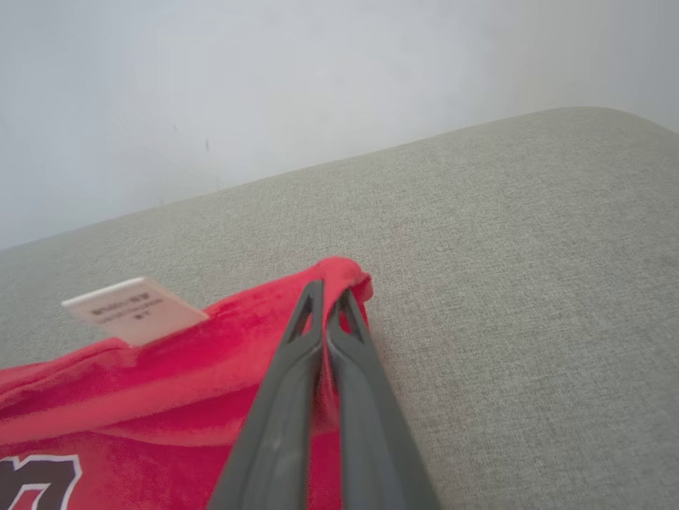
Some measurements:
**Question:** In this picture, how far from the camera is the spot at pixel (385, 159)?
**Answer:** From where the picture was taken, the spot at pixel (385, 159) is about 35.6 cm away.

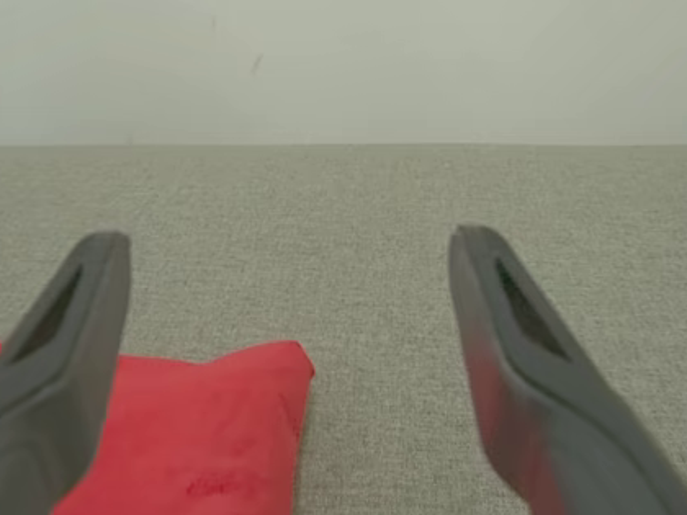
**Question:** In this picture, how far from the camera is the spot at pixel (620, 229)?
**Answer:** From where the picture was taken, the spot at pixel (620, 229) is about 38.4 cm away.

